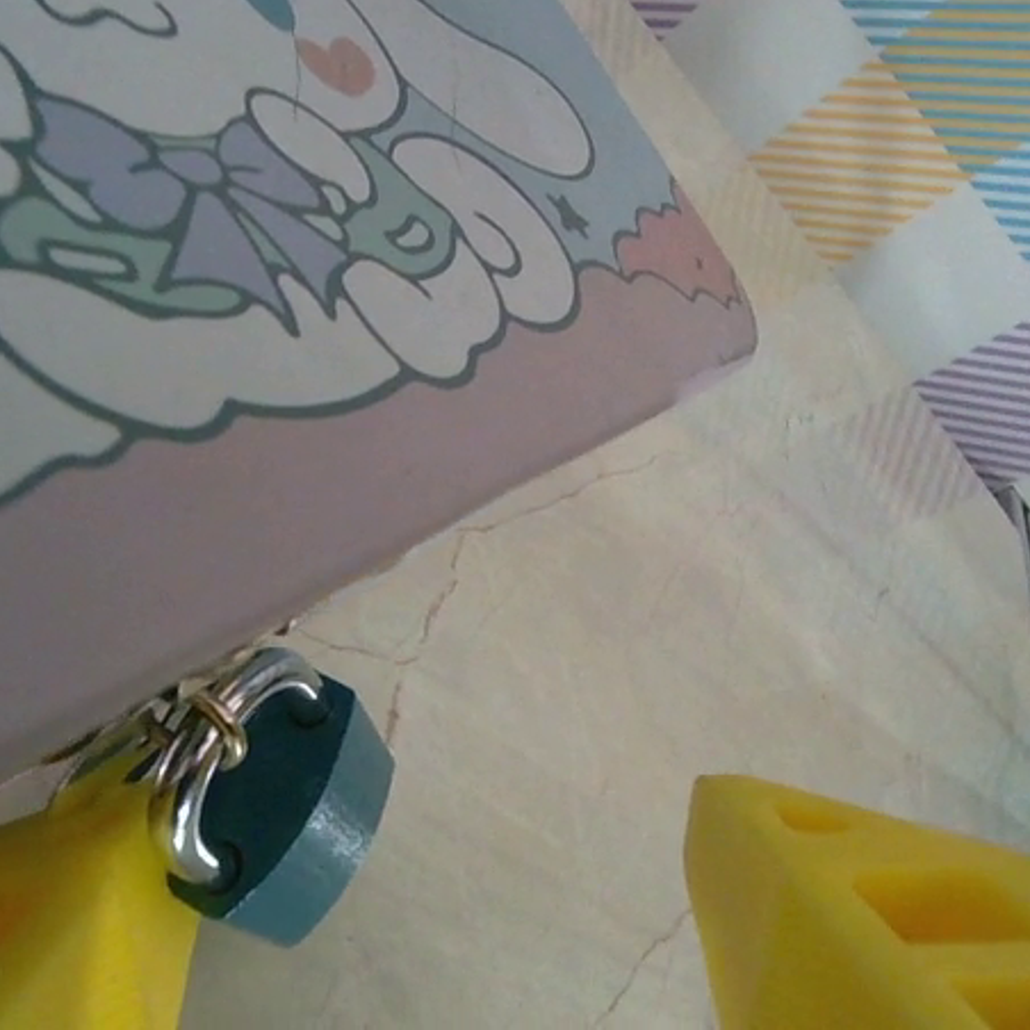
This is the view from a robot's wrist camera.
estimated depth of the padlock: 3 inches
